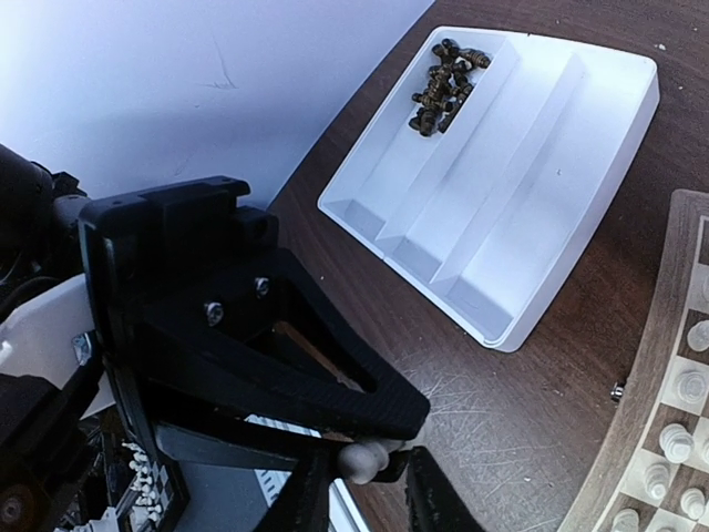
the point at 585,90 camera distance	282 mm
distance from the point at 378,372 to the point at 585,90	333 mm
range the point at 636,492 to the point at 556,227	206 mm
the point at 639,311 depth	214 mm
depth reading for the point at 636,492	157 mm
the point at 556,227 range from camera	274 mm
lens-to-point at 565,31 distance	314 mm
